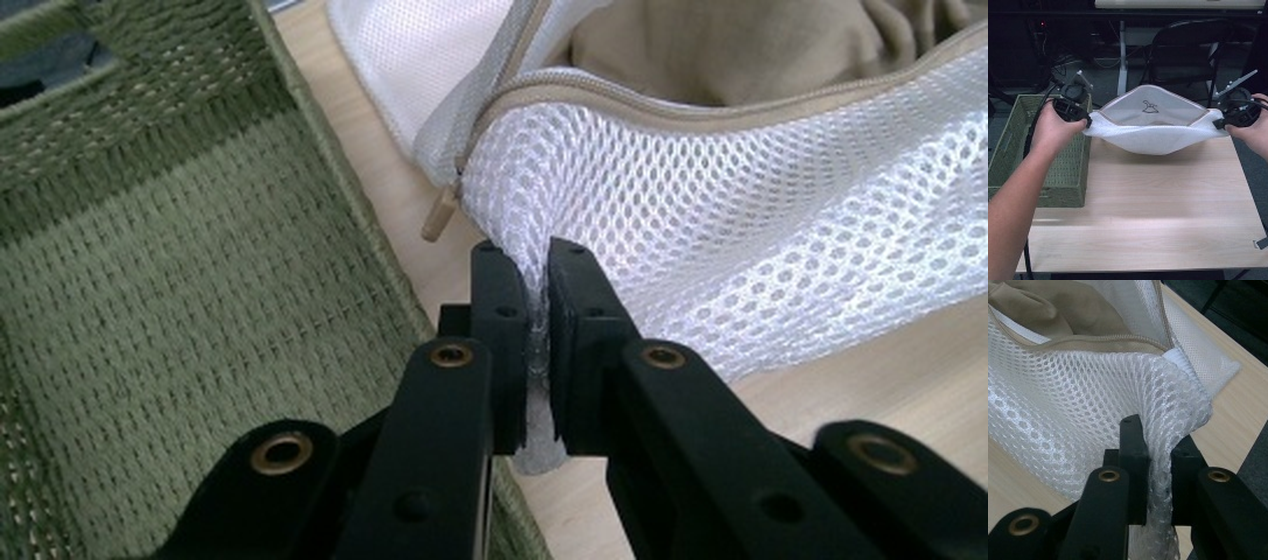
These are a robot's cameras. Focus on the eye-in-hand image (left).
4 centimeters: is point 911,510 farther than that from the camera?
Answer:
yes
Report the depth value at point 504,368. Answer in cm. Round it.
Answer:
I'd estimate 9 centimeters.
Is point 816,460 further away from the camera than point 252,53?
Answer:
no
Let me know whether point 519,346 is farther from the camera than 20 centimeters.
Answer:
no
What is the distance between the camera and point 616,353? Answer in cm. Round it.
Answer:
Its depth is about 8 centimeters.
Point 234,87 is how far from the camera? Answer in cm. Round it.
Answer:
I'd say 36 centimeters.
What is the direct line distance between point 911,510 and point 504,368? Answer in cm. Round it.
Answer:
They're about 6 centimeters apart.
